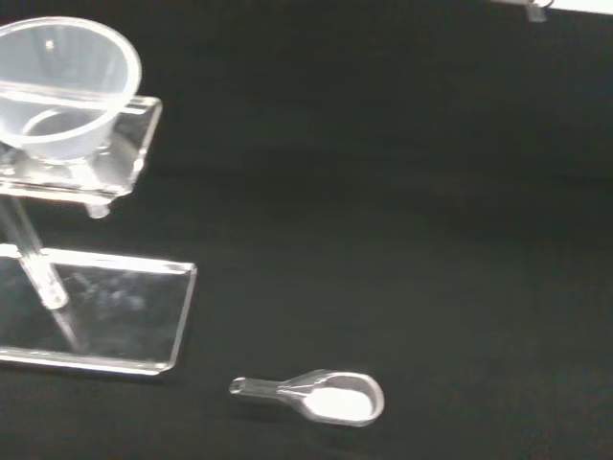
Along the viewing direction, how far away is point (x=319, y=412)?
0.416 meters
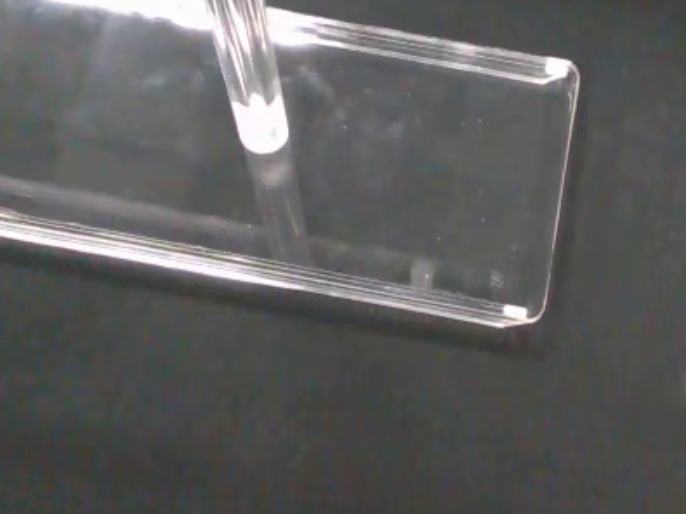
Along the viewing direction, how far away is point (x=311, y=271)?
0.336 meters
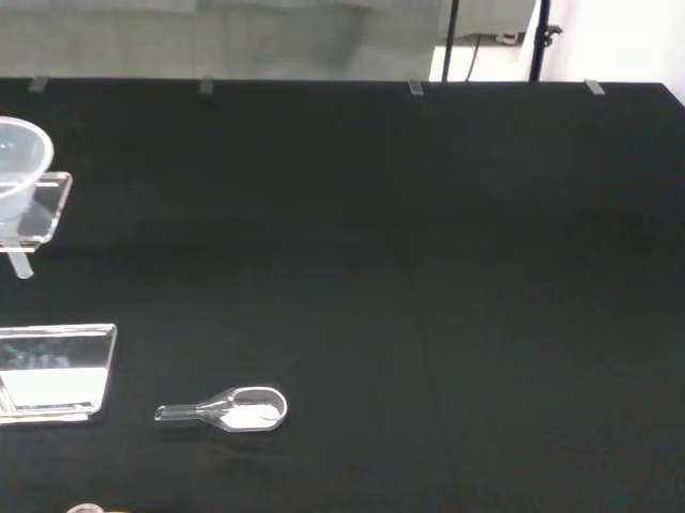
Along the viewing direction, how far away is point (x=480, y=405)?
0.574 meters
